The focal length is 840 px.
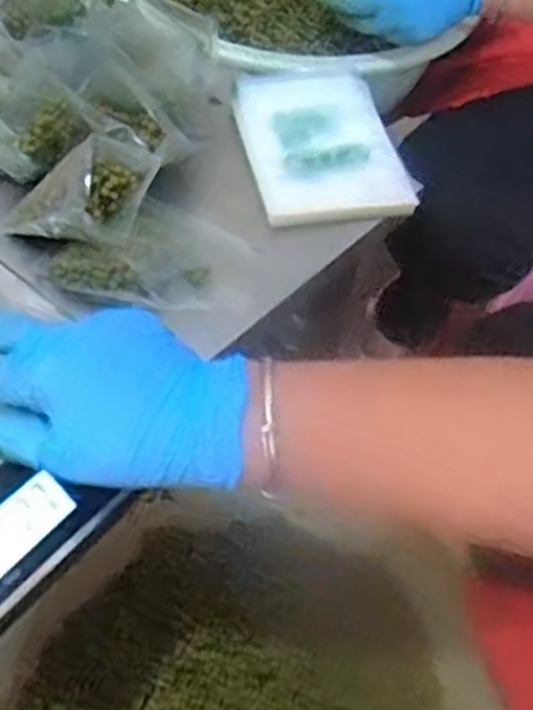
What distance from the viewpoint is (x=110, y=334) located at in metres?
0.395

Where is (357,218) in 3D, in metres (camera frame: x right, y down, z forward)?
(0.066, -0.100, 0.596)

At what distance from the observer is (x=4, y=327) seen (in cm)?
40.5

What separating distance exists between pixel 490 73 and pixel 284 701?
590 mm

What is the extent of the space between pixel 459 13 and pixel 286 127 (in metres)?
0.171

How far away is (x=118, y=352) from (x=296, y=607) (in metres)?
0.343

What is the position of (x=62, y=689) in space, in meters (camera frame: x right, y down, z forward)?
(-0.138, 0.221, 0.617)

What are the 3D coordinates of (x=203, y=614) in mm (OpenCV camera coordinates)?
(-45, 182, 648)

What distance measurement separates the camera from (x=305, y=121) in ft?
2.075

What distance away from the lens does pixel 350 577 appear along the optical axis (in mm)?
674

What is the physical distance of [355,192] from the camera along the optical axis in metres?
0.603

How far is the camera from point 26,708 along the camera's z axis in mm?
610

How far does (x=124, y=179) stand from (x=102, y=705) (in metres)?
0.352

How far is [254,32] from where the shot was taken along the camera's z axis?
2.520 ft

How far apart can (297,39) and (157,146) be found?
0.275 metres

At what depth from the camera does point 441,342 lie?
3.468 feet

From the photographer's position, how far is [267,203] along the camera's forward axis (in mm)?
595
